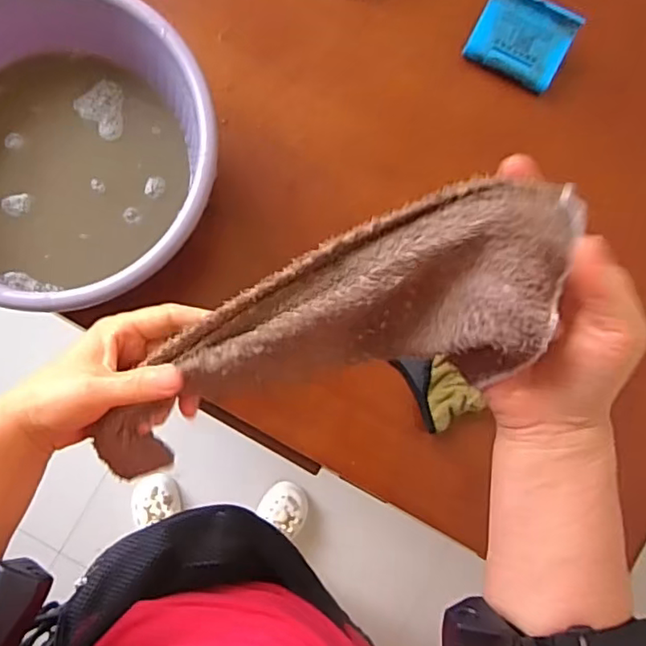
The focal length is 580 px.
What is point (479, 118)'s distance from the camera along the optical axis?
2.282 ft

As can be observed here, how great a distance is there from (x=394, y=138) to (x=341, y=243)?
0.37 metres

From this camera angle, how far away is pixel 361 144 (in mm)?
666

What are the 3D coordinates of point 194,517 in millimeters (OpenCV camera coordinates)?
(-110, 167, 473)

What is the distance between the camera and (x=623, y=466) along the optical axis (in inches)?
29.09

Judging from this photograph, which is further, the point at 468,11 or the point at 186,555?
the point at 468,11

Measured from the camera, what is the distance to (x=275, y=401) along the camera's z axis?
0.62m

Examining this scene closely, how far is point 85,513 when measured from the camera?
1210 millimetres

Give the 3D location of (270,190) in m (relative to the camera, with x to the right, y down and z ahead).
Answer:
(-0.060, -0.139, 0.644)

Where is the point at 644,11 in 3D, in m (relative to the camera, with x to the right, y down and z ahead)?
(0.344, -0.334, 0.749)

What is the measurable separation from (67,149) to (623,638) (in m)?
0.60

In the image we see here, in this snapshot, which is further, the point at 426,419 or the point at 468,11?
the point at 468,11

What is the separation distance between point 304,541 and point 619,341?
46.71 inches

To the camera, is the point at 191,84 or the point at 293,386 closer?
the point at 191,84

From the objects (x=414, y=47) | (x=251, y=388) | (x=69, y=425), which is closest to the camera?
(x=69, y=425)

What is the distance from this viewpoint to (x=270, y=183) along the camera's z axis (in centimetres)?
64.5

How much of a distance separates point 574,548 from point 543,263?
0.16 metres

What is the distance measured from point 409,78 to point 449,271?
417 millimetres

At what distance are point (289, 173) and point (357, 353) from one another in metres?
0.34

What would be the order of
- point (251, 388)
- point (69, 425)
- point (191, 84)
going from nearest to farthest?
1. point (69, 425)
2. point (191, 84)
3. point (251, 388)

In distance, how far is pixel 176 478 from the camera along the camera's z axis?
1.26 m

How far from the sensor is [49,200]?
57.3 centimetres

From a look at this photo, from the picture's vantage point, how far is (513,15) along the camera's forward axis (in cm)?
69.3
